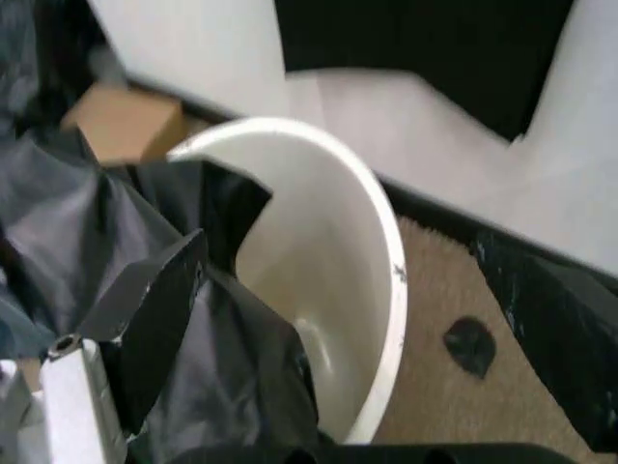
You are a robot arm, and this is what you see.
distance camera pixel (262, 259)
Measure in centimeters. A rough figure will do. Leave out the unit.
37
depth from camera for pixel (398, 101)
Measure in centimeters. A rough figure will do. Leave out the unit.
43
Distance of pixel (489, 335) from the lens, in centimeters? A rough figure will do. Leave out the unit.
43
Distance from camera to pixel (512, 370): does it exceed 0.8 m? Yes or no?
No
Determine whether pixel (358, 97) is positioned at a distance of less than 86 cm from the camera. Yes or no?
Yes
